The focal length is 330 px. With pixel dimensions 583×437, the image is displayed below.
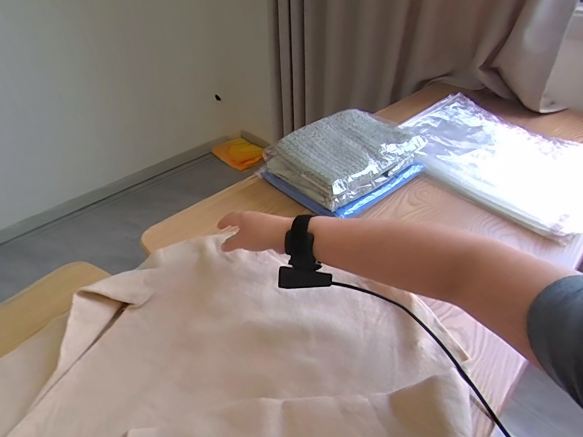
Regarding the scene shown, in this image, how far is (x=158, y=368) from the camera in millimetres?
424

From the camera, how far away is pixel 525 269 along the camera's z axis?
0.294 meters

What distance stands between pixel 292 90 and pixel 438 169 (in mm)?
1066

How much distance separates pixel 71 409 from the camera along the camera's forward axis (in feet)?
1.279

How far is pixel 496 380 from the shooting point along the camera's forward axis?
1.391 ft

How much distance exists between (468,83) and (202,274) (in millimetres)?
1059

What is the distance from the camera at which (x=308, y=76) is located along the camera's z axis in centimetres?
151.1

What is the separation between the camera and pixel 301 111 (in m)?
1.640

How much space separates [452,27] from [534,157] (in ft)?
1.598

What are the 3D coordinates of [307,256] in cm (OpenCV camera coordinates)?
(2.0, 4.6, 40.6)

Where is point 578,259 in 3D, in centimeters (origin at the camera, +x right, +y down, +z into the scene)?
(51.3, 7.4, 59.4)

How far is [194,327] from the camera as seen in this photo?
0.463 meters

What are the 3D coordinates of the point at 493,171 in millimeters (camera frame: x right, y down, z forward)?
(585, -137, 960)

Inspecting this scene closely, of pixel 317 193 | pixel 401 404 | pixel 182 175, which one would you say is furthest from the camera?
pixel 182 175

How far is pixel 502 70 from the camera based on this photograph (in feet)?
3.252

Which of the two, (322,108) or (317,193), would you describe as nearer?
(317,193)

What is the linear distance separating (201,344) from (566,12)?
1062 mm

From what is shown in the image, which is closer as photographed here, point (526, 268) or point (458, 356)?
point (526, 268)

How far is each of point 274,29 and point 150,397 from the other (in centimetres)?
150.1

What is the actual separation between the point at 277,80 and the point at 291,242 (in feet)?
4.534

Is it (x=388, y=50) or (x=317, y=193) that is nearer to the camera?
(x=317, y=193)

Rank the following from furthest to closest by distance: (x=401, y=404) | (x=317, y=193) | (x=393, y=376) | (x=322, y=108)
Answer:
1. (x=322, y=108)
2. (x=317, y=193)
3. (x=393, y=376)
4. (x=401, y=404)

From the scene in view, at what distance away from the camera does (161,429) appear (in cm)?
37.0
